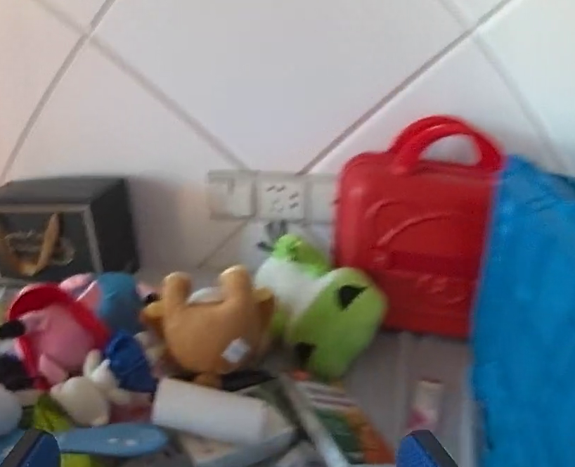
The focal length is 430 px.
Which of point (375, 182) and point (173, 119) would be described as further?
point (173, 119)

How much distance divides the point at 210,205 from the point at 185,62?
240 millimetres

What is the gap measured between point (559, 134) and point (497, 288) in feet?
1.347

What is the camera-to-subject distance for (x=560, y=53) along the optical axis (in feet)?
1.788

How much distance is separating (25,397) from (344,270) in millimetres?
392

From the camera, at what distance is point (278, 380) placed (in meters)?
0.464

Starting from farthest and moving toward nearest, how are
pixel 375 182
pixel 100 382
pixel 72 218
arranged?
pixel 72 218 > pixel 375 182 > pixel 100 382

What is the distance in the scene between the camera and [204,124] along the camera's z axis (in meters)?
0.663

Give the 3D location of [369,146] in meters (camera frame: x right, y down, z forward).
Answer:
(0.127, -0.135, 0.654)

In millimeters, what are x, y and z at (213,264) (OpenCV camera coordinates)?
(-132, 54, 767)

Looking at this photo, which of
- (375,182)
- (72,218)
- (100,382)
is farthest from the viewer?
(72,218)

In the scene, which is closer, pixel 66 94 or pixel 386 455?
pixel 386 455

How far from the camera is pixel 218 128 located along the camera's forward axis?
2.179ft

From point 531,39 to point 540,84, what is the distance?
72mm

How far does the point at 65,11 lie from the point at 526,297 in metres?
0.743

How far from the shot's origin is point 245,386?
0.448m

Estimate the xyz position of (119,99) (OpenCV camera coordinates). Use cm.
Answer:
(-26.6, -22.9, 65.3)

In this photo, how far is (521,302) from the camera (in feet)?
0.987

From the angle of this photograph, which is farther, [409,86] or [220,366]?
[409,86]

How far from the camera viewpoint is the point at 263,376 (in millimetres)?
469

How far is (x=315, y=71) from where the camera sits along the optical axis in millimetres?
615

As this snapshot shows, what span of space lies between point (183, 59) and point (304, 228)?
1.087 ft

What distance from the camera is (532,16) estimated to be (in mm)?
531
